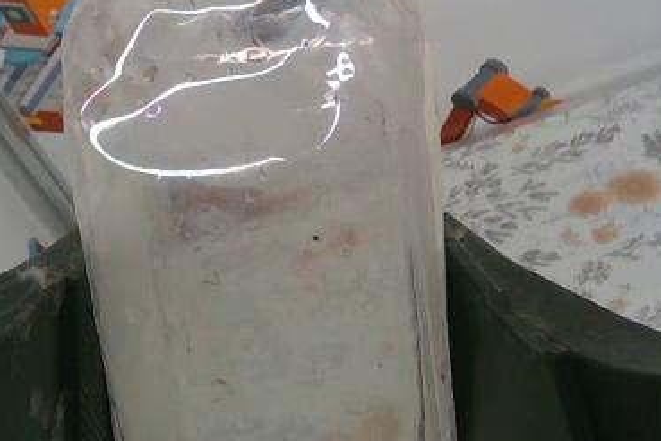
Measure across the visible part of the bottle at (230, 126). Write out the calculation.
True span ≈ 5.2 cm
Endpoints: (70, 137), (433, 113)
Apparent span = √((433 − 70)² + (137 − 113)²) = 364 px
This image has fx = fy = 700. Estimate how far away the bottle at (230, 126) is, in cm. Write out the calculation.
Distance = focal length × true span / apparent span = 700 × 5.2 / 364 = 10.0 cm
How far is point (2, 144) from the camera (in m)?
0.69
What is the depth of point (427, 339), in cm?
10.1
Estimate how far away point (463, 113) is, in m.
0.75
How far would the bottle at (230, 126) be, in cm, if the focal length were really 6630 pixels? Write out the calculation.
Distance = focal length × true span / apparent span = 6630 × 5.2 / 364 = 94.7 cm
